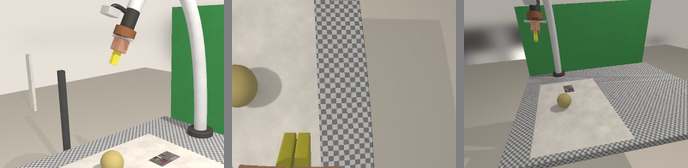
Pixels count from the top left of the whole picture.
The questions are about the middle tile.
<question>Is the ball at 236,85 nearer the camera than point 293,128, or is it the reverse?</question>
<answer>ball at 236,85</answer>
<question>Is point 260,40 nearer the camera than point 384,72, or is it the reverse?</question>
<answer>point 260,40</answer>
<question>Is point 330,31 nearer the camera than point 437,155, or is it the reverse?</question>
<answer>point 330,31</answer>
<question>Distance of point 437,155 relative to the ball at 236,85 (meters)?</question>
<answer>1.293</answer>
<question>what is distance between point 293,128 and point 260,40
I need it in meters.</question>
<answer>0.161</answer>
